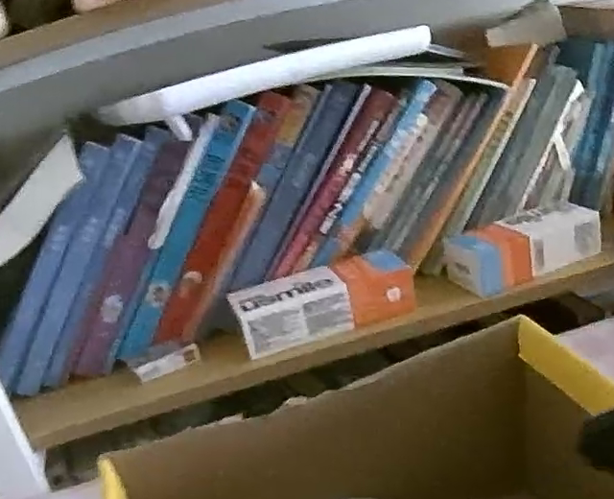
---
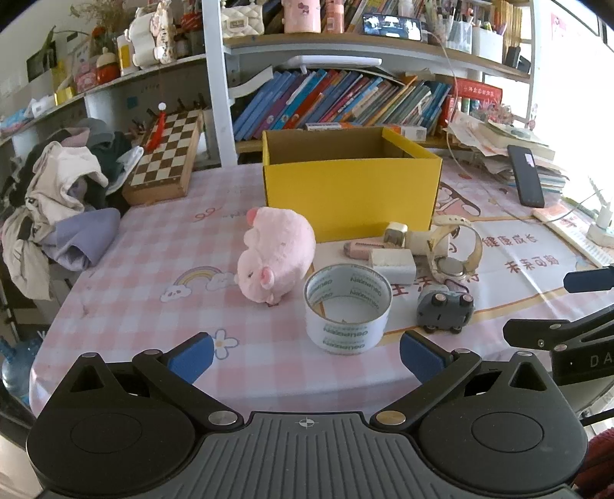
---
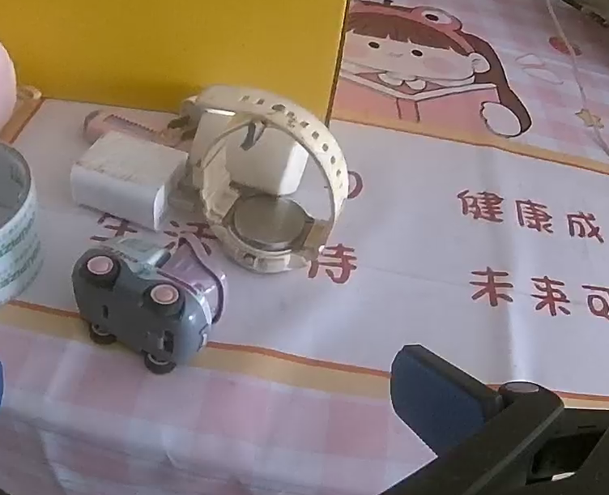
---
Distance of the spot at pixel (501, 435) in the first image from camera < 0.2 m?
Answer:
Nope
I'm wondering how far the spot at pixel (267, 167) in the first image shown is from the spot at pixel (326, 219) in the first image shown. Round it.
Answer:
0.07 m
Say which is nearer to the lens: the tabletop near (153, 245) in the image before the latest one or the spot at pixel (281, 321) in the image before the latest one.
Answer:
The spot at pixel (281, 321) in the image before the latest one
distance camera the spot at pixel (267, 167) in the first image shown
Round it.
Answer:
0.58 m
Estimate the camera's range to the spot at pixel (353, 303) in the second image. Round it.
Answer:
0.31 m
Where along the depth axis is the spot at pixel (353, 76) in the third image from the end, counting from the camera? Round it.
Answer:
0.58 m
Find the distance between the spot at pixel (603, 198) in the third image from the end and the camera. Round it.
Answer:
0.67 m
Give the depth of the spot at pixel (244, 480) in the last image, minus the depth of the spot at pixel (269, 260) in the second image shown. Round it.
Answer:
-0.05 m
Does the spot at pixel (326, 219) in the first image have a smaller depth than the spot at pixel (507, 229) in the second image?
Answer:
Nope
